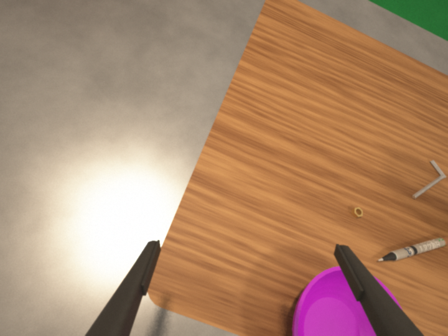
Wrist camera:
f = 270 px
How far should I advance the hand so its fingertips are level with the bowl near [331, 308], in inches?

Around 2.6 inches to go.

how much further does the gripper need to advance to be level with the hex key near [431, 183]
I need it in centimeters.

Still 19.6 centimeters.

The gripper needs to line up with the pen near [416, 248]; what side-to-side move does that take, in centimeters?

Best guess: 18.5 centimeters right.

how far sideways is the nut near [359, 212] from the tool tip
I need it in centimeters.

Estimate: 13.0 centimeters right.

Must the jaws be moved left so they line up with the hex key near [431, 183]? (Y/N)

N

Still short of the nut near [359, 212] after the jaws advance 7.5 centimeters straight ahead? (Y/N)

Y

